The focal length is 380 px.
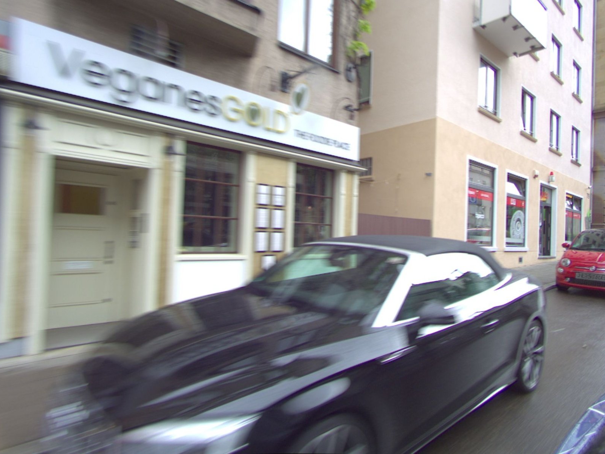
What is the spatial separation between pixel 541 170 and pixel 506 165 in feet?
9.74

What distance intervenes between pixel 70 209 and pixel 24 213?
2.41 metres

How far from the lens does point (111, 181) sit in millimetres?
5320

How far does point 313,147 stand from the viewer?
656 cm

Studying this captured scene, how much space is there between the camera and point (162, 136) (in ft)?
15.9

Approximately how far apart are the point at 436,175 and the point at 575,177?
474 inches

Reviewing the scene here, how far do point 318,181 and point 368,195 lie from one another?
362 cm

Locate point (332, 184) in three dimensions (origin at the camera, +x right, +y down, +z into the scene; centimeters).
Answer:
(58, -78, 715)

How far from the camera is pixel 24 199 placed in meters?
3.91

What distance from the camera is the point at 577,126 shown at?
58.3 ft

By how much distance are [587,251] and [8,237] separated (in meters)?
10.8

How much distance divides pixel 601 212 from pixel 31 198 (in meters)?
26.6

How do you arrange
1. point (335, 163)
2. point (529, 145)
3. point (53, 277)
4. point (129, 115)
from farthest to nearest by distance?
1. point (529, 145)
2. point (335, 163)
3. point (53, 277)
4. point (129, 115)

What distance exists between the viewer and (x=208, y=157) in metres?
7.24

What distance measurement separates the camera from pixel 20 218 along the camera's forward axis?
3875 millimetres

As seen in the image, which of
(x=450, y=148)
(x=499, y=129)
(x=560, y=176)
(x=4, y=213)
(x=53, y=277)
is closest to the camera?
(x=4, y=213)

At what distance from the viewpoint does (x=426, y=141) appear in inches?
377

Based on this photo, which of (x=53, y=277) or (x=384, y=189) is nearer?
(x=53, y=277)

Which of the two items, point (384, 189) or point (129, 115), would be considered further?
point (384, 189)

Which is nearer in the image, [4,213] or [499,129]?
[4,213]

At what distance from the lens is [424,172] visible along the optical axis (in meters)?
9.63

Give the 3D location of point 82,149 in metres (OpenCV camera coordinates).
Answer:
(-2.54, -0.86, 4.30)

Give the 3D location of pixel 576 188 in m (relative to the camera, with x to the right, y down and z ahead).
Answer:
(12.47, -1.69, 17.21)
